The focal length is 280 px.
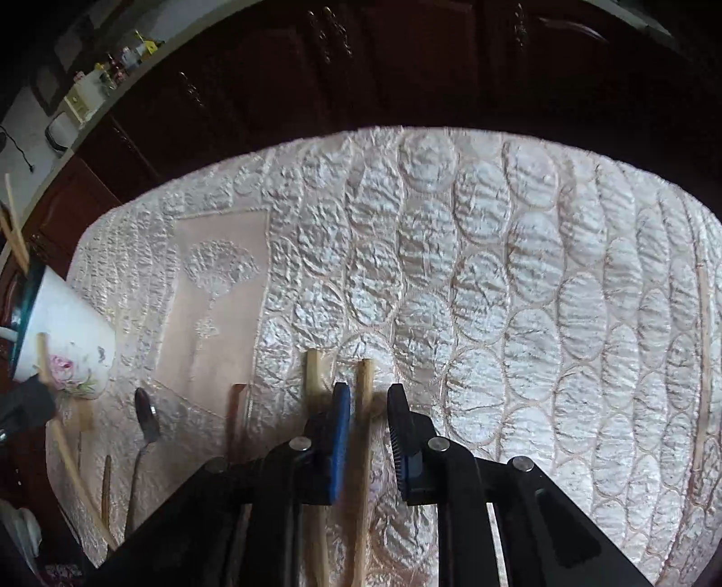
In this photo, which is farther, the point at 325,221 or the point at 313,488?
the point at 325,221

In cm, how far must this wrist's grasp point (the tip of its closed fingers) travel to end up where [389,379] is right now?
1.3

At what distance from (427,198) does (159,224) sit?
22.0cm

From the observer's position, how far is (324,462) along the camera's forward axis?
0.075 m

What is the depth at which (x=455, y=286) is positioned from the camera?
5.13 inches

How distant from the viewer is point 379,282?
0.463ft

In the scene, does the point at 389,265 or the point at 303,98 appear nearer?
the point at 389,265

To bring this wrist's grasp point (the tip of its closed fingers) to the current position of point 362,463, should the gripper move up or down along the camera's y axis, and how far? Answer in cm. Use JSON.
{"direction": "down", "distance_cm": 3.2}

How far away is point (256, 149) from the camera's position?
709 millimetres

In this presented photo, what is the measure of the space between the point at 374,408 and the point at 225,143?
3.053ft

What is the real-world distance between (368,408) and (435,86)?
28.08 inches

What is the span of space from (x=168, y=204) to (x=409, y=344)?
22.2cm

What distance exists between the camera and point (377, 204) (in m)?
0.135

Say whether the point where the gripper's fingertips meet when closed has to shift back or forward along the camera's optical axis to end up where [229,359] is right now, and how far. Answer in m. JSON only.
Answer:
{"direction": "forward", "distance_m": 0.025}

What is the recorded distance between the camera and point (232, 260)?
0.167 m

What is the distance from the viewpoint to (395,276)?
13.9 centimetres

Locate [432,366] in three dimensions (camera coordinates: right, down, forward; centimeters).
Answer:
(3.2, 2.3, 12.8)

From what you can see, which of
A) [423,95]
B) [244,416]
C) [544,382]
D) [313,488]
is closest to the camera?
[313,488]

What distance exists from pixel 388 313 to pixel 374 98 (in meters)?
0.680

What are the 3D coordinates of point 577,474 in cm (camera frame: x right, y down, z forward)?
(10.5, 7.8, 9.1)

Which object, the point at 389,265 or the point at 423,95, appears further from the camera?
the point at 423,95

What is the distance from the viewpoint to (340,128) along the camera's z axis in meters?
0.635

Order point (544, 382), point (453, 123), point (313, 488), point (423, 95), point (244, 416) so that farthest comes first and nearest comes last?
1. point (453, 123)
2. point (423, 95)
3. point (244, 416)
4. point (544, 382)
5. point (313, 488)

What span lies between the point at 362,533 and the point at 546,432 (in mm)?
100

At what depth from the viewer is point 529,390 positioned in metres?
0.113

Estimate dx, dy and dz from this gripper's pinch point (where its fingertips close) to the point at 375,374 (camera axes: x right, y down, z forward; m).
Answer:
(0.004, -0.009, 0.005)

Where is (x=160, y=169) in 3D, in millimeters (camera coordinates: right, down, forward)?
(-796, -580, 738)
